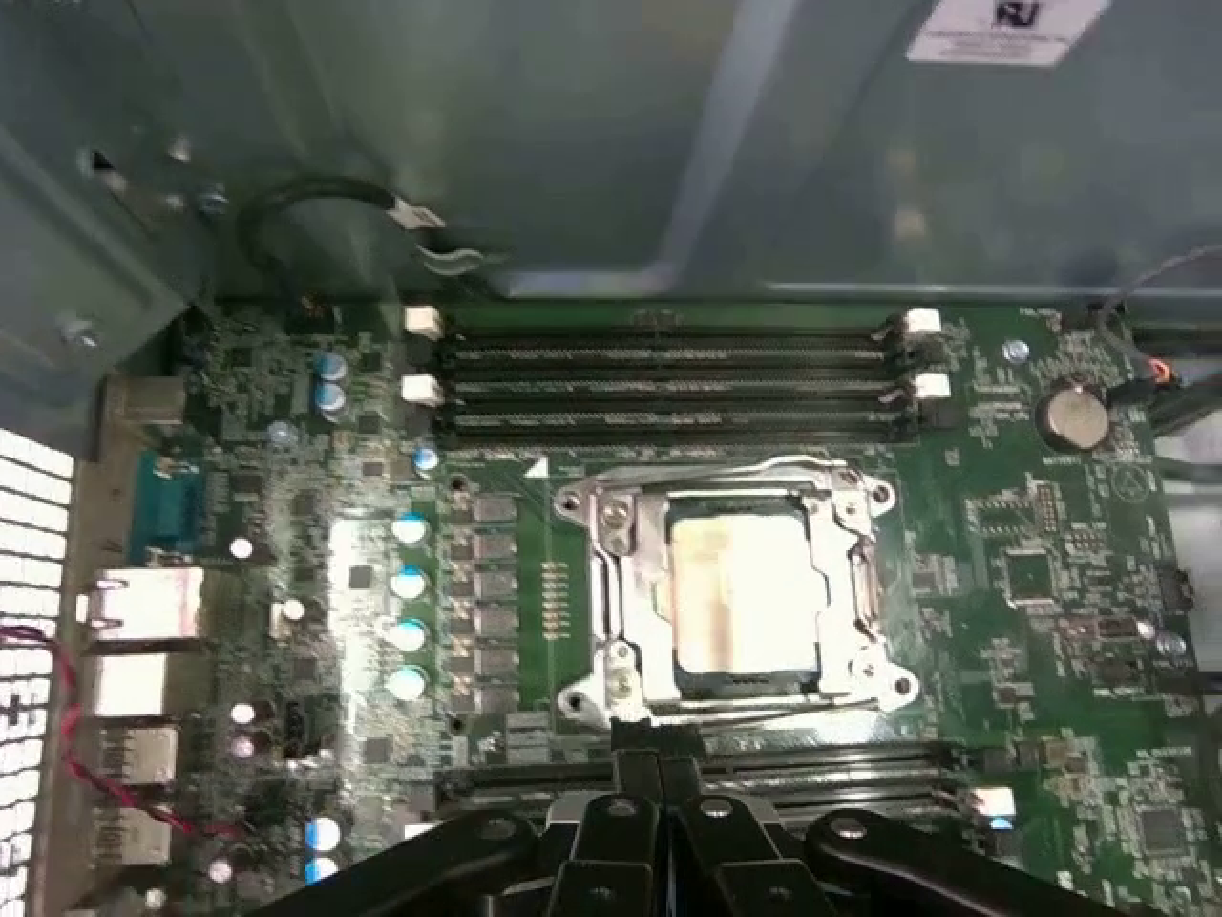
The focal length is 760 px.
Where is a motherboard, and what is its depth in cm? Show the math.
Position in the image: (443, 539)
Endpoints: (92, 608), (1190, 606)
Size in pixels = sqrt((1190 - 92)**2 + (608 - 606)**2) = 1098 px
True size ~ 30.7 cm
Distance = focal length * true size / size in pixels = 760 * 30.7 / 1098 = 21.2 cm
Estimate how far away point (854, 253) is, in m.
0.218
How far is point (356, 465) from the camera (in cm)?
21.9
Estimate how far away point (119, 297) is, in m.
0.156
